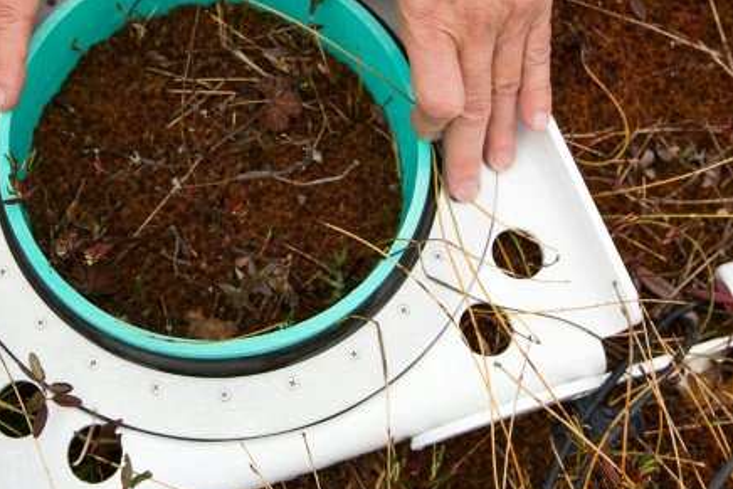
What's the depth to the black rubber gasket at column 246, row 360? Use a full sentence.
The depth at the black rubber gasket at column 246, row 360 is 0.607 m.
